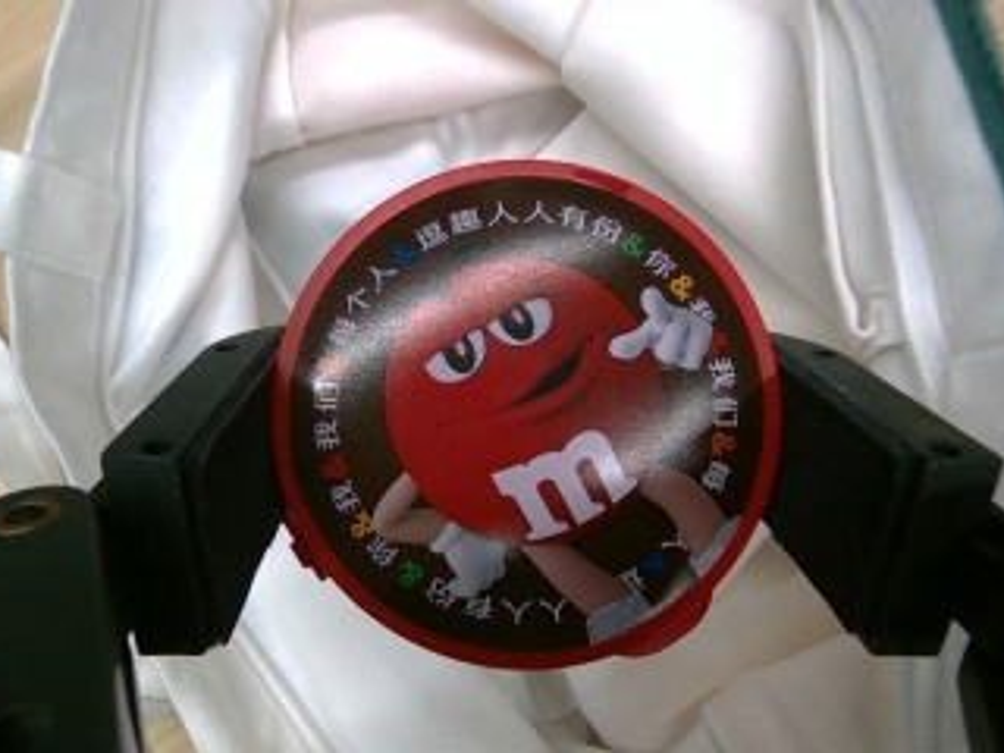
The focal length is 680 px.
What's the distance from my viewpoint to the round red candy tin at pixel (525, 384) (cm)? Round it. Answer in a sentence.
The camera is 9 cm from the round red candy tin at pixel (525, 384).
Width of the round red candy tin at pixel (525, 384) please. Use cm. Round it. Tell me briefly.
Probably around 7 cm.
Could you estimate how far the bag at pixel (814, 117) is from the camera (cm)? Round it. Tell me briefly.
17 cm.
